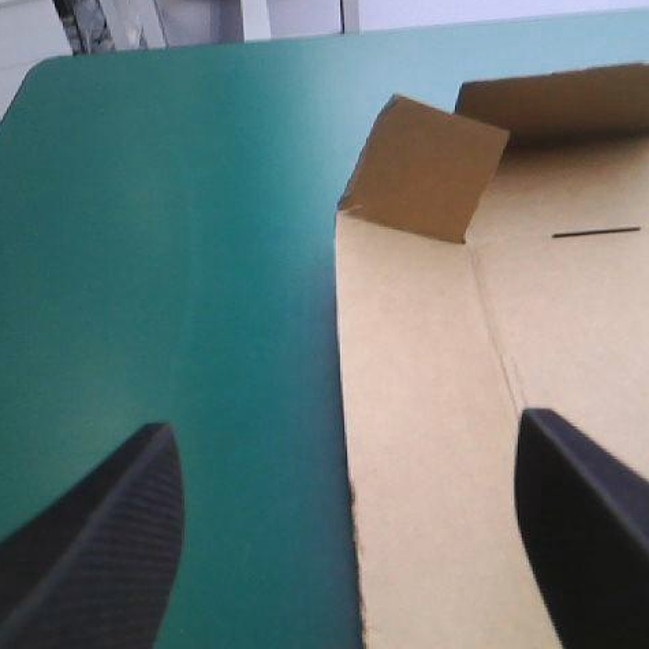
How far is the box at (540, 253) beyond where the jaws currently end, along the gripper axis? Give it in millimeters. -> 339 mm along the approach axis.
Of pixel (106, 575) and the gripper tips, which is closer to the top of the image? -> The gripper tips are nearer the top of the image than pixel (106, 575).
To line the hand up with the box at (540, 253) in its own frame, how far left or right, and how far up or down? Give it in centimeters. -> You'd move 13.9 cm right and 7.0 cm down.
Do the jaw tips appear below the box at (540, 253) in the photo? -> Yes.
